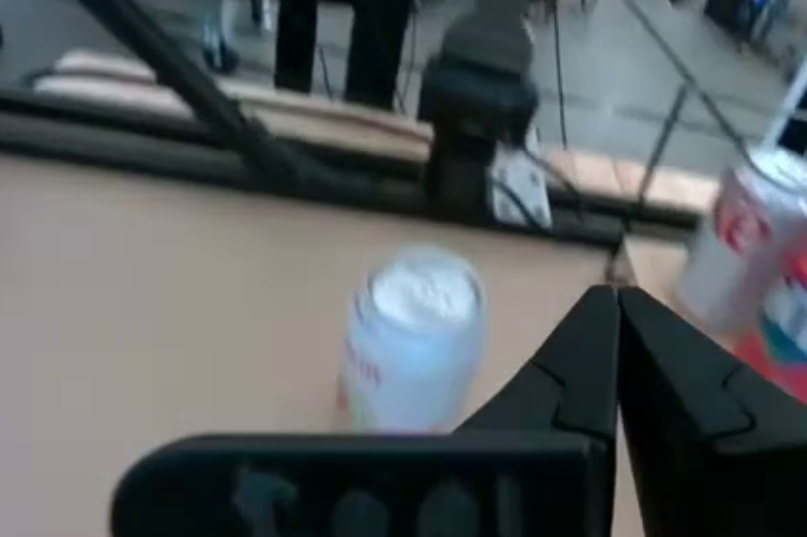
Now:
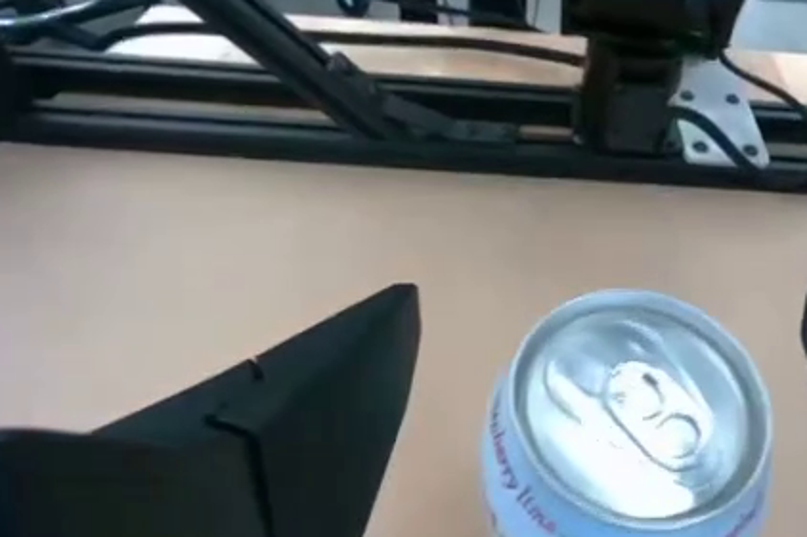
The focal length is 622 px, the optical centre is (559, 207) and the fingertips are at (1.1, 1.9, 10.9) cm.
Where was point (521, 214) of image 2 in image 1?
[374, 239]
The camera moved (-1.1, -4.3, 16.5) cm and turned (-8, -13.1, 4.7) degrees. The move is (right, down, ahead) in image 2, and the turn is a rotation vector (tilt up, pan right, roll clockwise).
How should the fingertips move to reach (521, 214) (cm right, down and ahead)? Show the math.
In image 1: (374, 239)
Lens distortion: small
With the camera's turn undone = (374, 239) rotated by (8, 13.1, -4.7) degrees = (521, 161)
Shift in y = 161 - 214 = -53 px
Pixels from centre = 161 - 207 = -46 px
Depth = (focal length * move down - pixels from centre * move ahead) / shift = (622 * (-4.3) - (-46) * 16.5) / (-53) = (-2674.6 - (-759)) / (-53) = -1915.6 / (-53) = 36.1 cm
Right of the camera = (x - centre x) * depth / focal length = (521 - 559) * 36.1 / 622 = -2.2 cm
Down from the camera = (y - centre y) * depth / focal length = (214 - 207) * 36.1 / 622 = 0.4 cm
Offset = (right, down, depth) - fingertips = (-2.2, 0.4, 36.1) - (1.1, 1.9, 10.9) = (-3.3, -1.5, 25.2) cm
Is that point where the fingertips would close? no
